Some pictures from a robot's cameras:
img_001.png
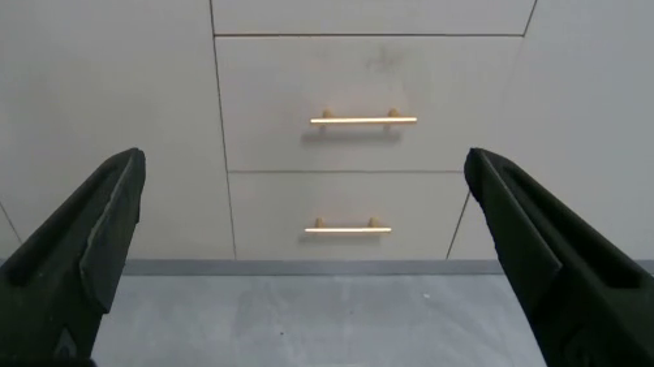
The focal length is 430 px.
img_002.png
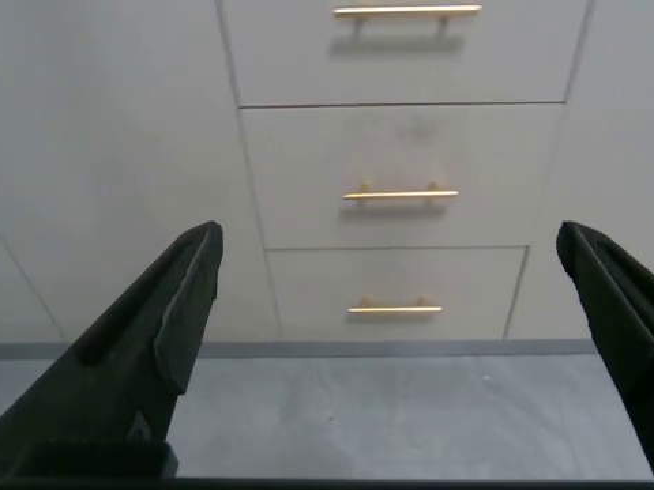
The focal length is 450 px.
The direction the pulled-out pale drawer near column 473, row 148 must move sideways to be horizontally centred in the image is left.
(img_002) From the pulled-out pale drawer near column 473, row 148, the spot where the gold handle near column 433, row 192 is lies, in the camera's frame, 1.8 in to the left, 2.1 in down and 0.9 in forward.
